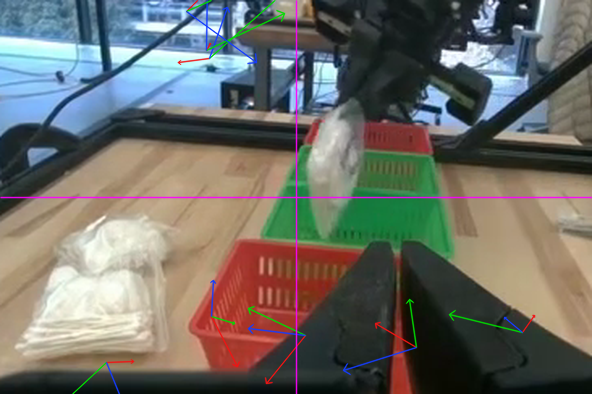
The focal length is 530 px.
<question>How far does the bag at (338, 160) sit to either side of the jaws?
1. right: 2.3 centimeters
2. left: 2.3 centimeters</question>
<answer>2</answer>
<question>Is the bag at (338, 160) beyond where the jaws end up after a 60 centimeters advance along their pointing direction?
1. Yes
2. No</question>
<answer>2</answer>
